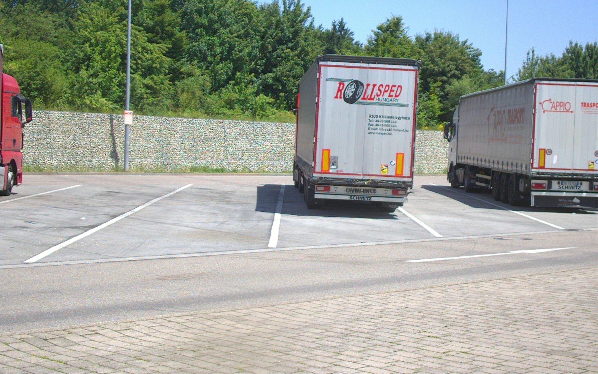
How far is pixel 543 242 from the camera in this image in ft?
69.2

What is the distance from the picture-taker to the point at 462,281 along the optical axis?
13507 mm

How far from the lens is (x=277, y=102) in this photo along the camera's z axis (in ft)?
191

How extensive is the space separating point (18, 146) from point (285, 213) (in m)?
7.91

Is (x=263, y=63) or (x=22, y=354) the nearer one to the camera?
(x=22, y=354)

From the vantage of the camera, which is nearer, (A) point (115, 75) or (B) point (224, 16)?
(A) point (115, 75)

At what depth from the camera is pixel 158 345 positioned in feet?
26.1

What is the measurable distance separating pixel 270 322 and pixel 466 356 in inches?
75.3

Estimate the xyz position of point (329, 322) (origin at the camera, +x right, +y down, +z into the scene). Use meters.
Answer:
(0.28, 1.20, 9.27)

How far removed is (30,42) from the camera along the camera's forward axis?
4915 centimetres

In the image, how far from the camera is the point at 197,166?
1950 inches

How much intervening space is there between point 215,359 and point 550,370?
2352mm

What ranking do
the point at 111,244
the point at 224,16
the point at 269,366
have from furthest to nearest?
the point at 224,16 > the point at 111,244 > the point at 269,366

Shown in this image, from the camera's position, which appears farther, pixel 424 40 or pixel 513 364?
pixel 424 40

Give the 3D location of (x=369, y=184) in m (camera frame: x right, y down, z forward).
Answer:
(2.06, 0.05, 30.15)

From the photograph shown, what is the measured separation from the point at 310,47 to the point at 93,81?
1532 cm

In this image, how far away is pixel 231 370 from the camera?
714 cm

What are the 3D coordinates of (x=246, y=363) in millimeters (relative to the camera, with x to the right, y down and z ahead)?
(-353, 1246, 7433)

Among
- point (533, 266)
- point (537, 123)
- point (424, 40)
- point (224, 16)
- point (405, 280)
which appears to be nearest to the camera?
point (405, 280)

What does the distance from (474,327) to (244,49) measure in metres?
49.3

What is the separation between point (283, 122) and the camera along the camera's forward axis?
183ft

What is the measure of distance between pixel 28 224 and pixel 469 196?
822 inches

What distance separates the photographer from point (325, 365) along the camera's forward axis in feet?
24.4
